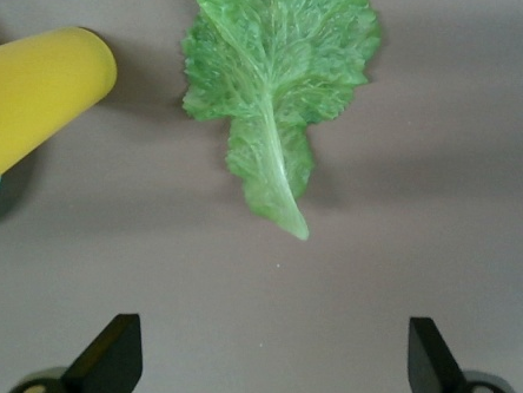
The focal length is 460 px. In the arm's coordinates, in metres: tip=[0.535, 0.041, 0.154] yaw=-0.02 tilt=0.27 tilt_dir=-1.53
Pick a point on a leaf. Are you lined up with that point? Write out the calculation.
Leaf: at (276, 77)
Where the gripper would land: (285, 183)
Gap right in the picture ≈ -0.004 m
Gap up in the picture ≈ 0.061 m
Picture right, in the arm's axes = (cos(yaw), sin(yaw)) = (cos(-0.02), sin(-0.02)) = (1.000, -0.020)
Picture up, in the arm's axes = (-sin(yaw), cos(yaw)) = (0.020, 1.000)
Move = gap right * picture right + gap up * picture up = -0.004 * (1.000, -0.020) + 0.061 * (0.020, 1.000) = (-0.003, 0.061) m
Goal = tip + move = (0.535, 0.041) + (-0.003, 0.061) = (0.532, 0.102) m
Length of the move = sqrt((-0.003)^2 + 0.061^2) = 0.061 m
Lined up (within 0.02 m)? 0.061 >= 0.02, so no
